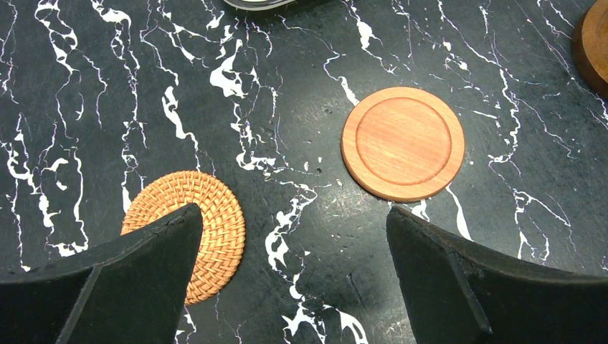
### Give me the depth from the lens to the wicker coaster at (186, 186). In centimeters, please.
23.8 cm

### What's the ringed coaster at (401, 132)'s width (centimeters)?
8.8 cm

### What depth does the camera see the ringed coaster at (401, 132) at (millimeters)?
232 mm

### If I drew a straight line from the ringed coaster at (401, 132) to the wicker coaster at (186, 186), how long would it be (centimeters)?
16.8 cm

